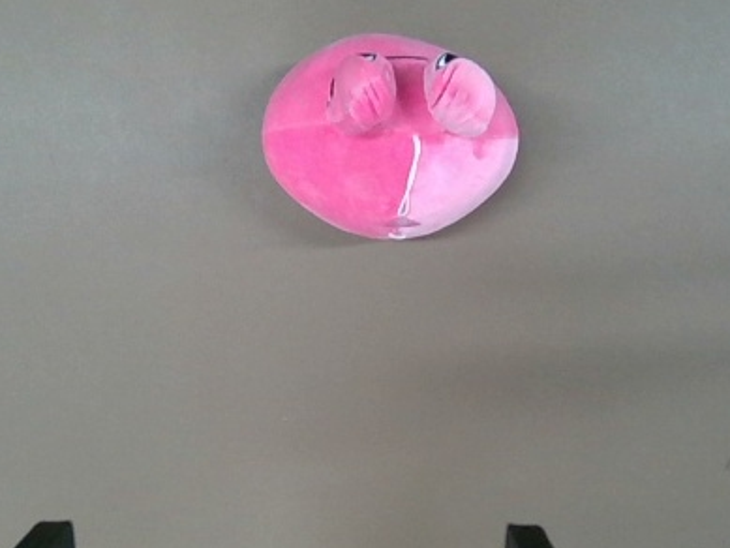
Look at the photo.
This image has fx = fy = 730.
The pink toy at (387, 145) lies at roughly 0.49 metres from the camera.
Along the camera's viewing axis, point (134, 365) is 0.64 metres out.
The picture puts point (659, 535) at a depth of 0.68 metres.
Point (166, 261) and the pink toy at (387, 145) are 0.24 metres apart.
